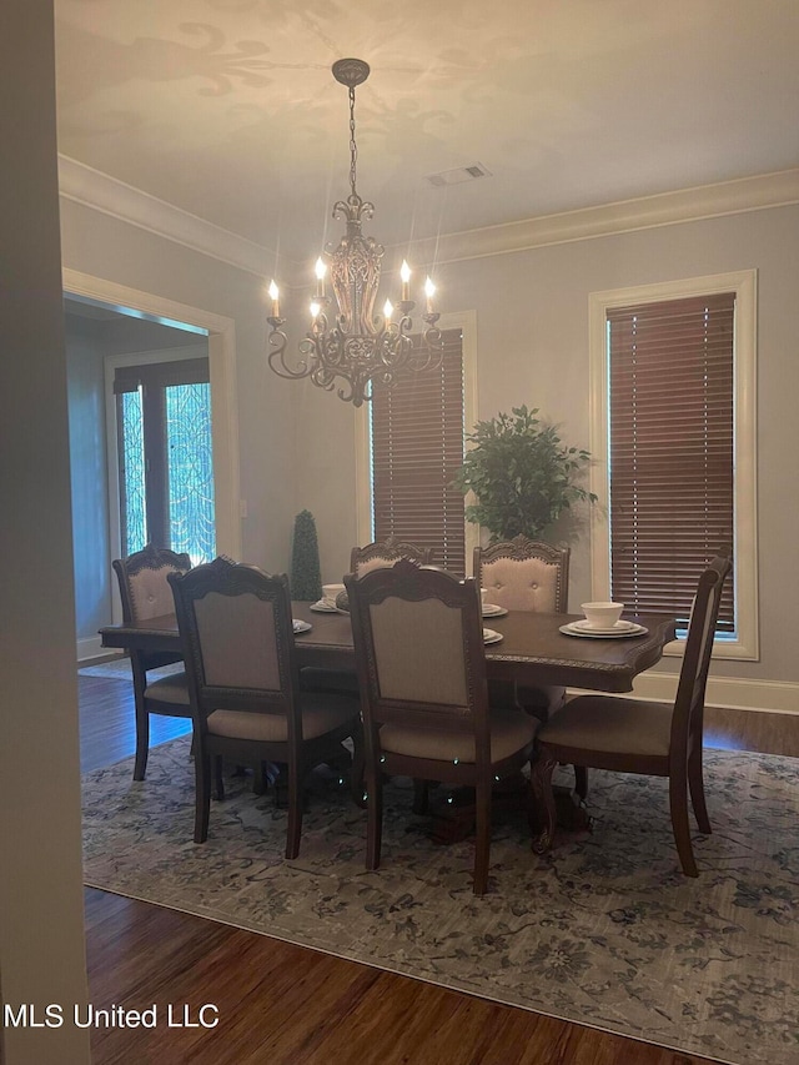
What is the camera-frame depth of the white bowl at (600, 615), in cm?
300.6
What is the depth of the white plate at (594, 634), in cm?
295.4
